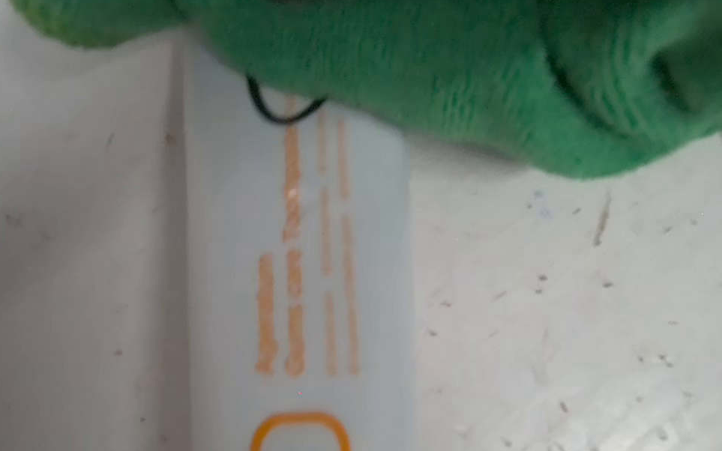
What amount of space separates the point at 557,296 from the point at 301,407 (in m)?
0.06

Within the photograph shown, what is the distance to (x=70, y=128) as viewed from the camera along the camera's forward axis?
10.3 cm

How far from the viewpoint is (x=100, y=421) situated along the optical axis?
3.60 inches

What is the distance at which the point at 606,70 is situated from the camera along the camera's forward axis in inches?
2.70

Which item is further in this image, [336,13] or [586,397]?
[586,397]

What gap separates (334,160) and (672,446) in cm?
8.1

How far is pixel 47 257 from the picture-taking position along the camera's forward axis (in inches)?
3.81

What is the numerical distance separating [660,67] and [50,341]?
0.11 meters

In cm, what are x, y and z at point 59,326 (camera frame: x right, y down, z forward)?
(-6.1, 1.9, 9.4)

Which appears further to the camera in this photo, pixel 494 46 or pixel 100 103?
pixel 100 103

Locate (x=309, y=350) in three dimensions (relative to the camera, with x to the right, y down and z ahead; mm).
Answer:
(-9, 19, 78)

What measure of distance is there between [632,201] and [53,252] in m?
0.12

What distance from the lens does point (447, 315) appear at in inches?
3.94

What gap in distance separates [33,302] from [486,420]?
0.09m

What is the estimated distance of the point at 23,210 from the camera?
9.8 cm

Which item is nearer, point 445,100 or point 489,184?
point 445,100

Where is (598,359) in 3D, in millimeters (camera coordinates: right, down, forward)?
(45, 25, 101)

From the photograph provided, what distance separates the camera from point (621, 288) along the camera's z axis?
10.4 cm

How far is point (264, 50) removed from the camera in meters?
0.08

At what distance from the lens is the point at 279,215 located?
8.3cm

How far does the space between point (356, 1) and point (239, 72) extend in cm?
2.4
